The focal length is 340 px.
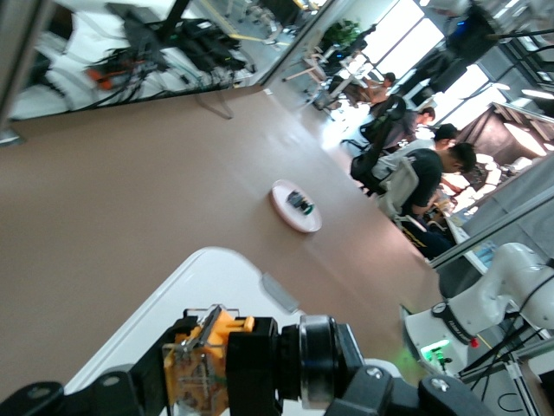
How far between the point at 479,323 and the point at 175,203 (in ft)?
2.51

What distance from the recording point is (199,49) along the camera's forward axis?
118.5 centimetres

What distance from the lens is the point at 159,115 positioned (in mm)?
814

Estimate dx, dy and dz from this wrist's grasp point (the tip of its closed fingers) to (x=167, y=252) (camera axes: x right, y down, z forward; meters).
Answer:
(-0.181, 0.007, 0.406)

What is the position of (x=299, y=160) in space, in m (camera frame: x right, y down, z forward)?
(0.078, -0.197, 1.297)

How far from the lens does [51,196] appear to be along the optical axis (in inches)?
19.15

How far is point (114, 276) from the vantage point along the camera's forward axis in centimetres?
47.6

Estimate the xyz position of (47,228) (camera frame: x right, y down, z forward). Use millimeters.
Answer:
(-316, 23, 452)

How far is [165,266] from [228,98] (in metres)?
0.81

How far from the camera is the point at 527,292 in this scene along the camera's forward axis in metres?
0.80

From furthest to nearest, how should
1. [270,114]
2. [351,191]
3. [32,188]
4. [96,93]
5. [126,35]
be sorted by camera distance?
1. [351,191]
2. [270,114]
3. [126,35]
4. [96,93]
5. [32,188]

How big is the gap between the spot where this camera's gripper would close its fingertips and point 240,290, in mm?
238

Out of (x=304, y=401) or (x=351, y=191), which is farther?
(x=351, y=191)

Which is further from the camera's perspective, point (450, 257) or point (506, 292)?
point (450, 257)

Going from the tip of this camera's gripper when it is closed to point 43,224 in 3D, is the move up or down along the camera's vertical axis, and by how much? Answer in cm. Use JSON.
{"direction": "up", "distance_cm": 4.4}

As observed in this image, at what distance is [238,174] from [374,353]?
22.24 inches

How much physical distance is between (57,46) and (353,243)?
3.168 feet

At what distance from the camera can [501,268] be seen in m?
0.89

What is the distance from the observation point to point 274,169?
1084 millimetres

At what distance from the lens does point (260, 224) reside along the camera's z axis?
0.82 meters

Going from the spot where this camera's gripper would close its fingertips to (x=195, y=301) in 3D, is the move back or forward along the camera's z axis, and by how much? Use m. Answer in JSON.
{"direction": "forward", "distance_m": 0.185}

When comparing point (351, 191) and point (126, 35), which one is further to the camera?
point (351, 191)

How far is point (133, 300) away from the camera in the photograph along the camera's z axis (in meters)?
0.47

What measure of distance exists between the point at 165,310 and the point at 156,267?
231 millimetres

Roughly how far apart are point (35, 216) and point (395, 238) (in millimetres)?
1366

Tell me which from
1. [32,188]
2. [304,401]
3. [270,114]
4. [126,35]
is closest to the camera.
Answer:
[304,401]

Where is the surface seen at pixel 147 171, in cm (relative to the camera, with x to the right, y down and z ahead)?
(-26.2, -8.0, 66.2)
